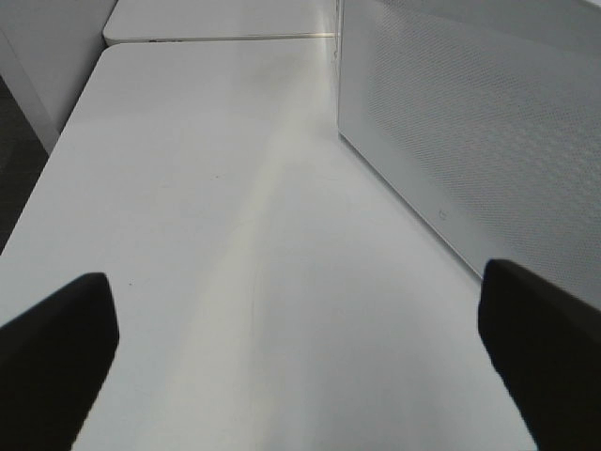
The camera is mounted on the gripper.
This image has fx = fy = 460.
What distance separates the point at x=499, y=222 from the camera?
around 355 mm
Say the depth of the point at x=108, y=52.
around 696 mm
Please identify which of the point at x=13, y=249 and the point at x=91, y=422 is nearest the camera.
the point at x=91, y=422
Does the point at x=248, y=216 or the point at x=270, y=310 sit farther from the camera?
the point at x=248, y=216
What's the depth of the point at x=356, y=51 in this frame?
around 442 mm
